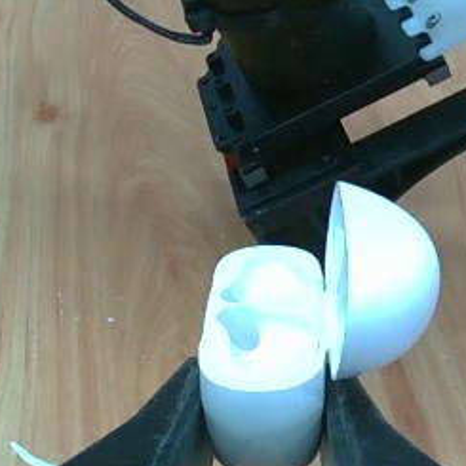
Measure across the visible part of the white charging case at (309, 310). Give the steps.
True size: about 4.8 cm
Edges: (208, 426), (400, 207)
Size in pixels = sqrt((400 - 208)^2 + (426 - 207)^2) = 291 px
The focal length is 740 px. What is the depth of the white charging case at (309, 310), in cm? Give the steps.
Distance = focal length * true size / size in pixels = 740 * 4.8 / 291 = 12.2 cm
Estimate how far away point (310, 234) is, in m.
0.32
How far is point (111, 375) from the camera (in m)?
0.32
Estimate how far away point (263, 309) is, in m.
0.13
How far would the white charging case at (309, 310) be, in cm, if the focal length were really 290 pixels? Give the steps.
Distance = focal length * true size / size in pixels = 290 * 4.8 / 291 = 4.8 cm
